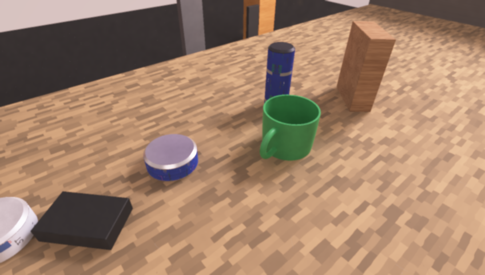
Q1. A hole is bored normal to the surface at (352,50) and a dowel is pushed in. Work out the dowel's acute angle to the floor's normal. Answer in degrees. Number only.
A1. 90

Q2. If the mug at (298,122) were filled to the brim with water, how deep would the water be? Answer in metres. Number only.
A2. 0.070

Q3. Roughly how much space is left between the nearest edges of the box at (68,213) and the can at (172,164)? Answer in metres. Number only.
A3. 0.057

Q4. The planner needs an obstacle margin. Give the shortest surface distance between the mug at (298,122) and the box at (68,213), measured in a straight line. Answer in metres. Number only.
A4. 0.200

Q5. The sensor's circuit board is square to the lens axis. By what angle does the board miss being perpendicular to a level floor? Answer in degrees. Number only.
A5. 38

